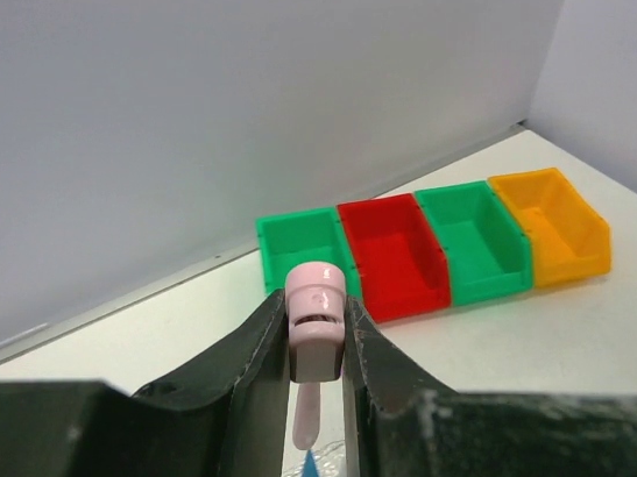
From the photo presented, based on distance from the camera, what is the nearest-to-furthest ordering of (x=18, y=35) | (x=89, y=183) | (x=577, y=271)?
1. (x=18, y=35)
2. (x=89, y=183)
3. (x=577, y=271)

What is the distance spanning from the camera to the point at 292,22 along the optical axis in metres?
0.576

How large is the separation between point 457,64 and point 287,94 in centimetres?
32.2

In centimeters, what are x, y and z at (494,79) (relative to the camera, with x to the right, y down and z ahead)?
(32.6, -29.4, 84.2)

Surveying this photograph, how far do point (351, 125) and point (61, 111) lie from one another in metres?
0.406

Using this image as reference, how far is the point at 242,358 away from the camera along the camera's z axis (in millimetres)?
89

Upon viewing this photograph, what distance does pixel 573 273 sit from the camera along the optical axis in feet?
2.047

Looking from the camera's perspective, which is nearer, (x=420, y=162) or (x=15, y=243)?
(x=15, y=243)

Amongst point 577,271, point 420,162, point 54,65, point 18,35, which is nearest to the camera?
point 18,35

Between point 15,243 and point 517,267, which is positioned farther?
point 517,267

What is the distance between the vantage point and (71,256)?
2.048ft

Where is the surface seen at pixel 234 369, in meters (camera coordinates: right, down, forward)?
(-0.015, 0.024, 0.084)

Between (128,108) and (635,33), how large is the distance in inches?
30.64

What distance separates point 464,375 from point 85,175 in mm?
529

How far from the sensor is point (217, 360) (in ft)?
0.286

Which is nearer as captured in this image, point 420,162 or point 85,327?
point 85,327

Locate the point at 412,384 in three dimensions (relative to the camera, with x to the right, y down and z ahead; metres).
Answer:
(0.016, 0.025, 0.076)

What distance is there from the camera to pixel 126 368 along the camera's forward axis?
60.4cm

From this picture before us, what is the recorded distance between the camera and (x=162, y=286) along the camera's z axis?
0.702 meters

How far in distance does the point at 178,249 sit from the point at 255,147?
0.200m

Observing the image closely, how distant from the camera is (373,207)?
0.689 meters

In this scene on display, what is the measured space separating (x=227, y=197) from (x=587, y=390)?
55.2cm

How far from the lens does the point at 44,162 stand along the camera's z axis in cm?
52.8
